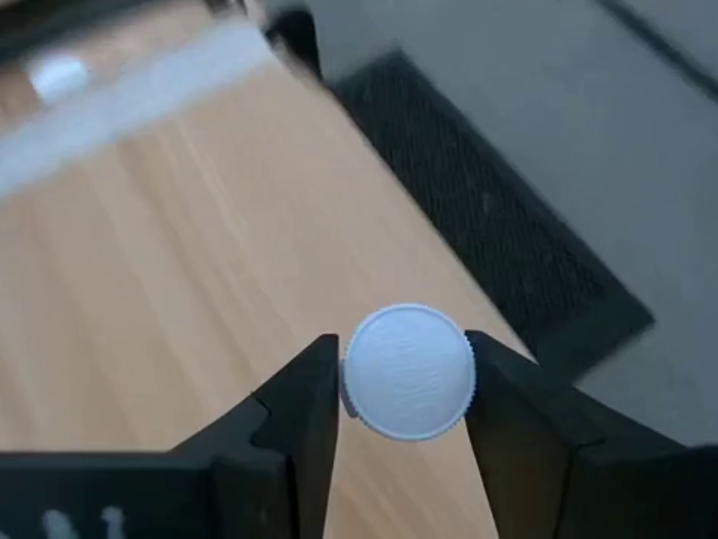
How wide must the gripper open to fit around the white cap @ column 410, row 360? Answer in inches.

1.0

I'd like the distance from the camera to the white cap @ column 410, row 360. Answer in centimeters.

8.8

